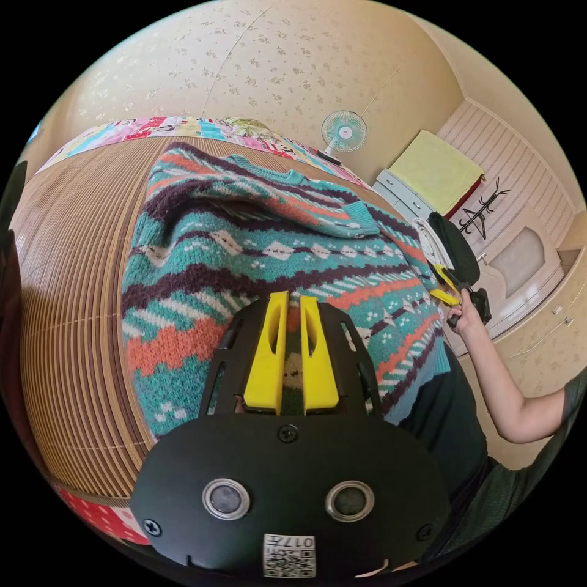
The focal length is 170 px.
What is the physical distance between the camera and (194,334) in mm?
118

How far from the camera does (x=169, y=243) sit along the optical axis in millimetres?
157

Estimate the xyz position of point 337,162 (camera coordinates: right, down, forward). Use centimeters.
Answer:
(39.0, -133.2, 133.5)

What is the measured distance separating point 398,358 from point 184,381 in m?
0.252

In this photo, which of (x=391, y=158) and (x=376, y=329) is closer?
(x=376, y=329)

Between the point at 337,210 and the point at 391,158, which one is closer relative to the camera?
the point at 337,210

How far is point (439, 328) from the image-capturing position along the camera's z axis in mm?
358

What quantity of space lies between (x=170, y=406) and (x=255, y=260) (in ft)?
0.644

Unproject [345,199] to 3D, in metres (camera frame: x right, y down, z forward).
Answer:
(0.167, -0.344, 0.522)

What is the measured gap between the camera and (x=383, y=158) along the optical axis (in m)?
1.803

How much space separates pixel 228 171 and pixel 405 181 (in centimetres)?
273.2

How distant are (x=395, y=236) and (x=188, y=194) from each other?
20.92 inches

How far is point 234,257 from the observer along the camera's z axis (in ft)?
0.628

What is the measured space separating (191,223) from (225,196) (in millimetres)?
62

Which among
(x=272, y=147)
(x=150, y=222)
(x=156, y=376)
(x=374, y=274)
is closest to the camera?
(x=156, y=376)

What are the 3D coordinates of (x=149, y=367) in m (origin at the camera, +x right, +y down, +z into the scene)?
(-0.108, 0.050, 0.093)

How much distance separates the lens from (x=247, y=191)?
0.202 m

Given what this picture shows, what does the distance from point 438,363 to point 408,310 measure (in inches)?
8.63

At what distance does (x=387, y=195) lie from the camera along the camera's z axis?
205.1cm

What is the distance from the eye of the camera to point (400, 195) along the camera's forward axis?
1.901 meters

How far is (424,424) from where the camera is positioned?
302mm

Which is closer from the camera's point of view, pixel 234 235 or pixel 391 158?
pixel 234 235

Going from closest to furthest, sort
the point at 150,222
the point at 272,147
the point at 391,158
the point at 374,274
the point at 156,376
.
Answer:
1. the point at 156,376
2. the point at 150,222
3. the point at 374,274
4. the point at 272,147
5. the point at 391,158
